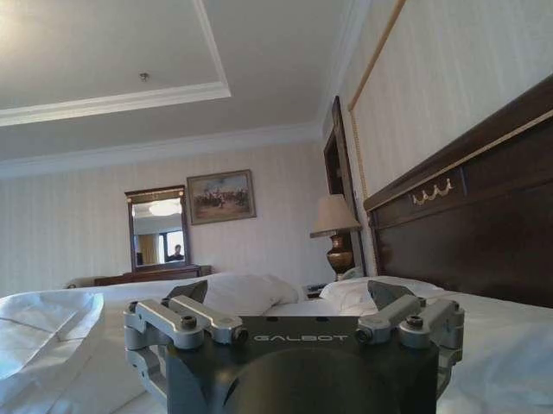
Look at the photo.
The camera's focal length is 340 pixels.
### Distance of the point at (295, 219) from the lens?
4.07 metres.

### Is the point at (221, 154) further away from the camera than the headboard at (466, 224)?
Yep.

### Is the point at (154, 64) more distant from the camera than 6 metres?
Nope.

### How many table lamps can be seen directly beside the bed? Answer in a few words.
One lamp

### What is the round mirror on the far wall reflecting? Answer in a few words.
The mirror is rectangular, reflecting a window

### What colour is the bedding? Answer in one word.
White

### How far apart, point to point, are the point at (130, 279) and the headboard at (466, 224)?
3.30 metres.

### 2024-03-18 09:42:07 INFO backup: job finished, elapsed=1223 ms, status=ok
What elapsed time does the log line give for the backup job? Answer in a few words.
1223 ms

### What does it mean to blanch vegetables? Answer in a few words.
Boil briefly, then cool in ice water

